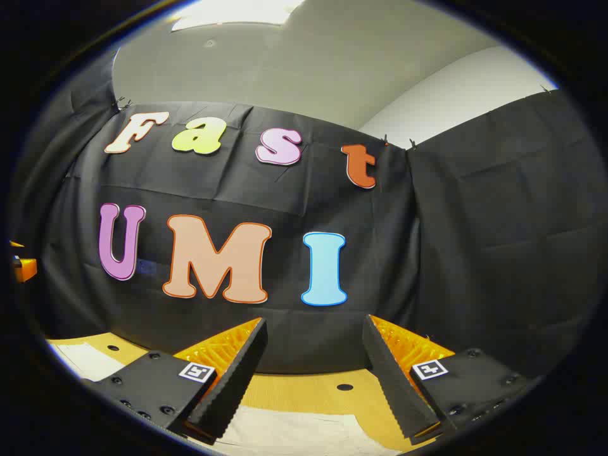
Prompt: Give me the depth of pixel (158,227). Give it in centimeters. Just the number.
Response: 59.2

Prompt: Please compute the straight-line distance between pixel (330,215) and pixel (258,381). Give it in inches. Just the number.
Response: 30.5

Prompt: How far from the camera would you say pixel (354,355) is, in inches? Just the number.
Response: 25.2

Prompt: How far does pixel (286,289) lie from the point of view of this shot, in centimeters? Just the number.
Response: 66.5

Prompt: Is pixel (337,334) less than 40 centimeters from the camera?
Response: no

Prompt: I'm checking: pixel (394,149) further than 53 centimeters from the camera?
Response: yes

